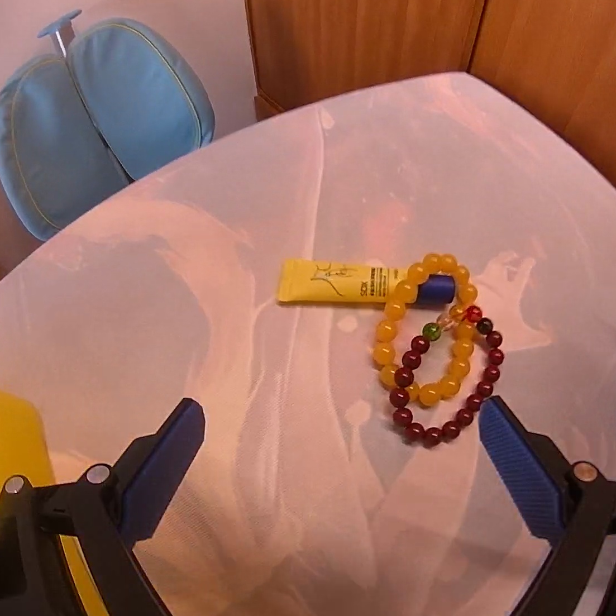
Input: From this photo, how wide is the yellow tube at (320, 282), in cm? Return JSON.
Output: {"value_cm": 2.2}
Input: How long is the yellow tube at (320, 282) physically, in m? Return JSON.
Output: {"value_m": 0.067}
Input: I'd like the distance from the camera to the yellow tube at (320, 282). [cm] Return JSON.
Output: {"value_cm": 19.1}
